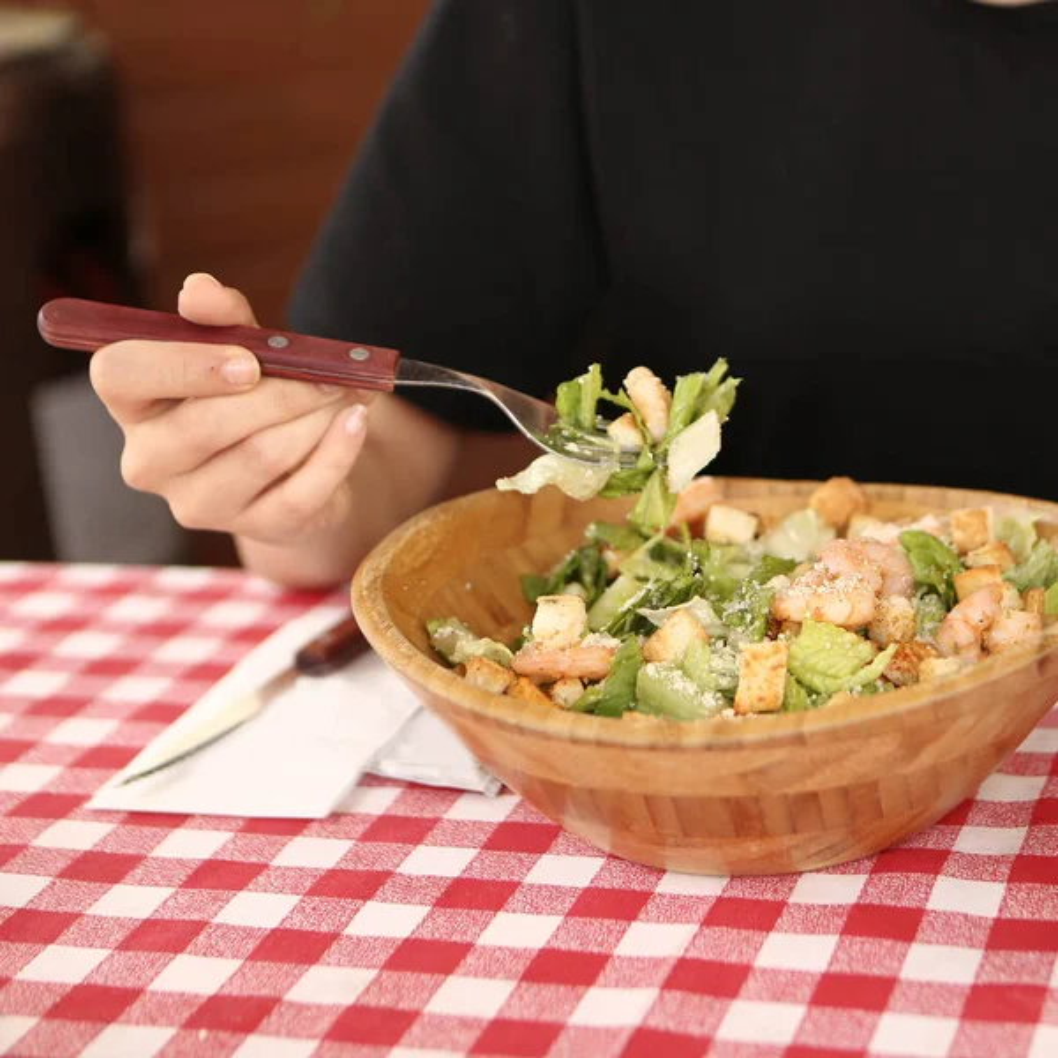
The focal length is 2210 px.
> Work out how far the fork at pixel [318, 367] is from the shrimp at pixel [563, 662]. [inches] Return JSON.
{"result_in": 5.3}
> The fork, length end to end, in inches? Return JSON.
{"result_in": 7.7}
> Find which of the shrimp at pixel [563, 662] and the knife lies farther from the camera. Return JSON.
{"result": "knife"}
